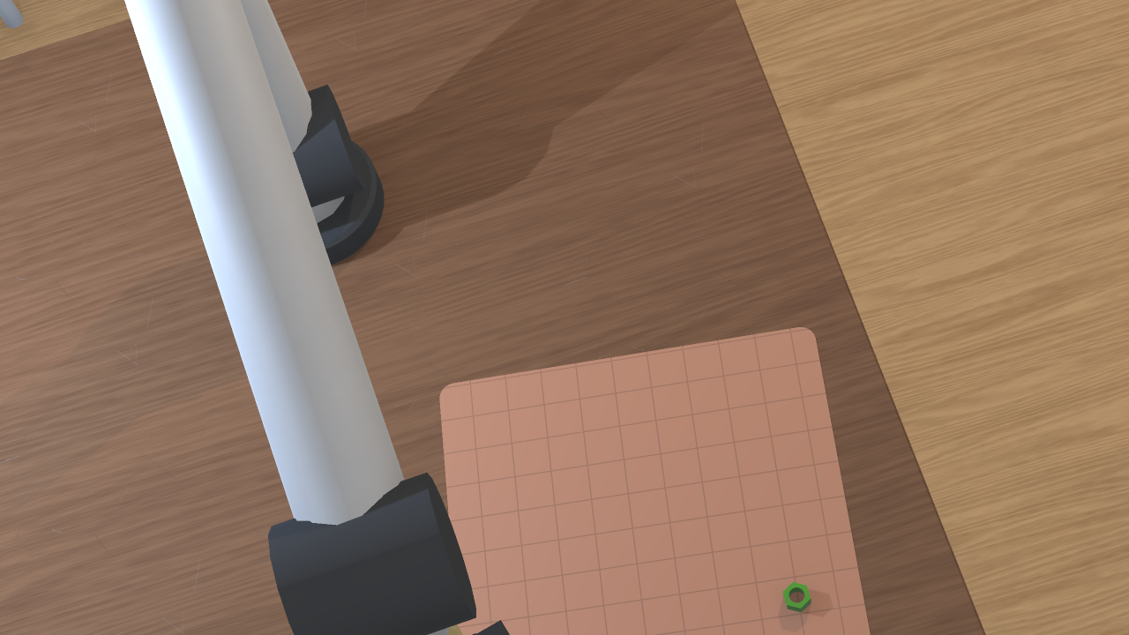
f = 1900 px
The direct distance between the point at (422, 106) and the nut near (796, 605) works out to 2 ft.
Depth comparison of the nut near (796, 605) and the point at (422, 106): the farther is the point at (422, 106).
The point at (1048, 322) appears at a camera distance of 8 ft.
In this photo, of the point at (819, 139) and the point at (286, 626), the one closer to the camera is the point at (286, 626).
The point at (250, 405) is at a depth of 5 ft.
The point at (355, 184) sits 5 ft from the camera.
